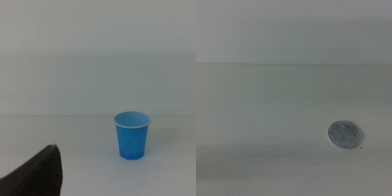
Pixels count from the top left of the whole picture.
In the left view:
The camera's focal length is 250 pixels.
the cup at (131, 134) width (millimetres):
55
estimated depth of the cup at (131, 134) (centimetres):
45.0
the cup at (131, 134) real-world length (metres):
0.095
